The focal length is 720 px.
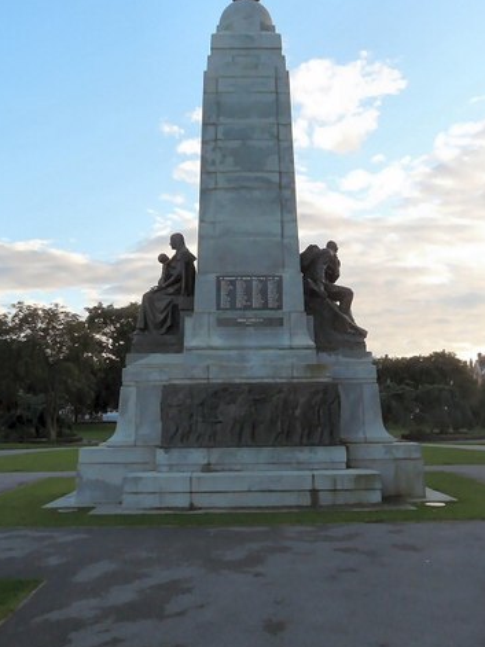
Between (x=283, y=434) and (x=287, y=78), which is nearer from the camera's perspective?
(x=283, y=434)

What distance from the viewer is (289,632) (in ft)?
18.4

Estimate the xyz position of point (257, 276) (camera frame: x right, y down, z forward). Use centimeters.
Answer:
(29, -90, 1390)

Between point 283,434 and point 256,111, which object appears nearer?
point 283,434

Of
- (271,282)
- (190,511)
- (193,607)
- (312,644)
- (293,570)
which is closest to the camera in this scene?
(312,644)

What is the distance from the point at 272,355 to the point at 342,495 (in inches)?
113

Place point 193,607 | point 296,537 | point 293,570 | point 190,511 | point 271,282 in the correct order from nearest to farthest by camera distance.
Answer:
point 193,607, point 293,570, point 296,537, point 190,511, point 271,282

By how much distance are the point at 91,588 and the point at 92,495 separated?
5829 mm

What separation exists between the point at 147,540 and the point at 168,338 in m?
5.38

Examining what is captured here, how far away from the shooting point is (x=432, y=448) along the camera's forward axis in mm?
30597

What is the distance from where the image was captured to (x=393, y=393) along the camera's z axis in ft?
149

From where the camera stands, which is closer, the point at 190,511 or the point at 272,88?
the point at 190,511

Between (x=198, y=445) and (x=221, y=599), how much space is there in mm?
5802

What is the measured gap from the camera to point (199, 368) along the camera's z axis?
12865 mm

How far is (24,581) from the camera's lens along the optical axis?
7243mm

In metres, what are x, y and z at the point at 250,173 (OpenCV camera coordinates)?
(0.17, -3.00, 14.41)

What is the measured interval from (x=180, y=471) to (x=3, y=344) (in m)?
37.1

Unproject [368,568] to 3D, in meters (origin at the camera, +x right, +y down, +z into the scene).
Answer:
(1.32, 2.55, 7.59)

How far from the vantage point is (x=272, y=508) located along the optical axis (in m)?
11.5

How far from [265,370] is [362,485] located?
2622 mm

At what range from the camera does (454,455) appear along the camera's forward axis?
25166mm

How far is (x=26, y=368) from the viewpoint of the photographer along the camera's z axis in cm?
4578

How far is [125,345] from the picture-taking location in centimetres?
5990
